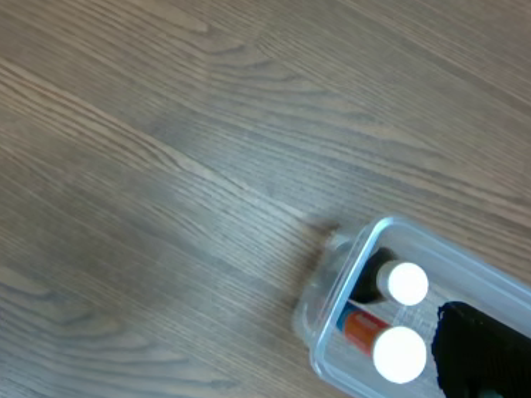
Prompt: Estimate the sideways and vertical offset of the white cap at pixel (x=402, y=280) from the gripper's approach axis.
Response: Right 13.3 centimetres, down 14.8 centimetres.

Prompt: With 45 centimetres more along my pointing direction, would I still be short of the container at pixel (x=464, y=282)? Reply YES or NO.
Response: NO.

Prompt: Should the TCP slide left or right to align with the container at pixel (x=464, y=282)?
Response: Right.

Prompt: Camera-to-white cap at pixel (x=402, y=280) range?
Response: 32.2 centimetres.

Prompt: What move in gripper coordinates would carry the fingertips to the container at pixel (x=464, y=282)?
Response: Right 24.4 centimetres, down 23.3 centimetres, forward 27.5 centimetres.

